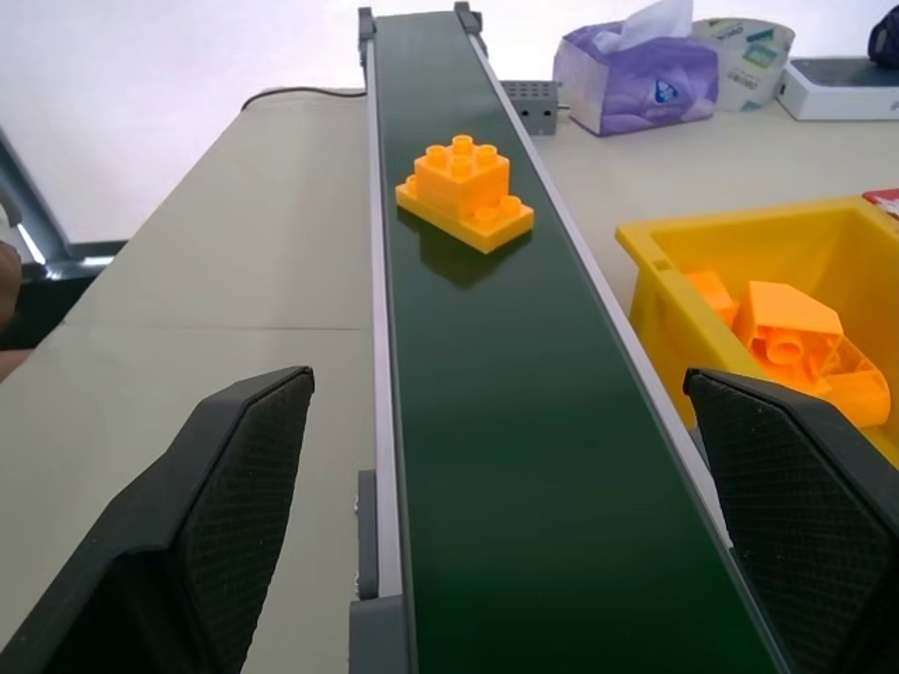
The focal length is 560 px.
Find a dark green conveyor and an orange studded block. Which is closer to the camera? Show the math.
Dark green conveyor: at (563, 551), depth ≈ 13.3 cm
Orange studded block: at (457, 188), depth ≈ 22.6 cm
Compare the depths: 13.3 < 22.6
Closer to the camera: dark green conveyor
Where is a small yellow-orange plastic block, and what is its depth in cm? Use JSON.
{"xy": [717, 288], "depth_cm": 24.0}
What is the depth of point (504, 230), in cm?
23.3
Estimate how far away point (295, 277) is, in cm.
35.5
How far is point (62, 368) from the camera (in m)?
0.306
